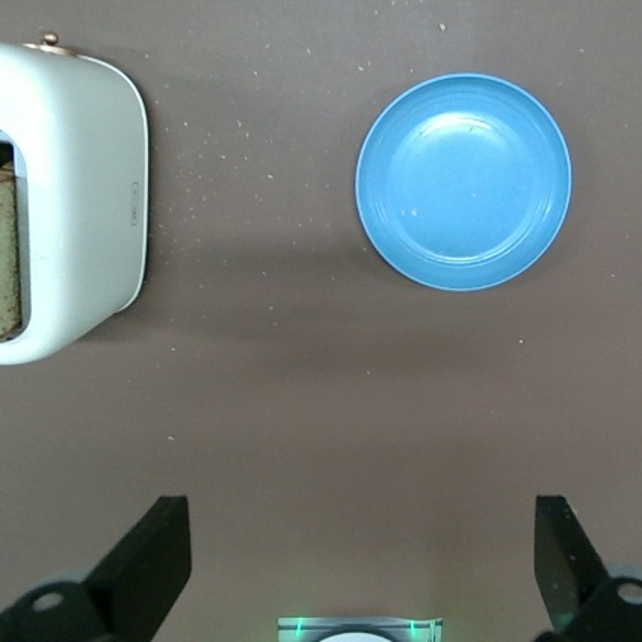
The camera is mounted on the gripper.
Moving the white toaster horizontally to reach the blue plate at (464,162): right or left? right
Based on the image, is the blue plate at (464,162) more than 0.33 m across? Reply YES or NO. NO
